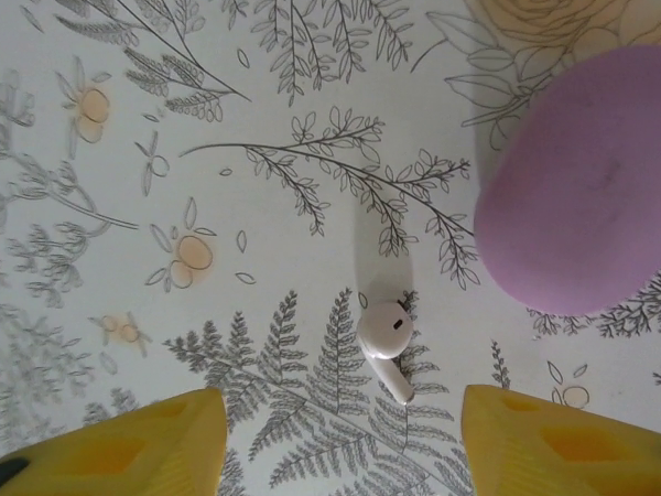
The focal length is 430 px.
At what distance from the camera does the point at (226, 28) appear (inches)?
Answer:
That's 4.9 inches.
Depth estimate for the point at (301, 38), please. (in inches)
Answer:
Roughly 4.7 inches from the viewpoint.
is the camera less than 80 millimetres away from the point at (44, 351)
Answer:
nope
